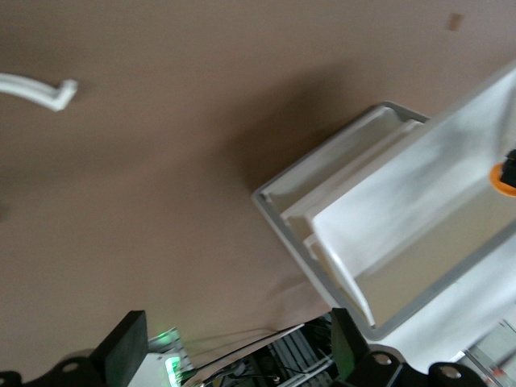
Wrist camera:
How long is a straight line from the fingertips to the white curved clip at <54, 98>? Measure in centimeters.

28 centimeters

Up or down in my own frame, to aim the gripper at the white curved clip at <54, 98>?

up

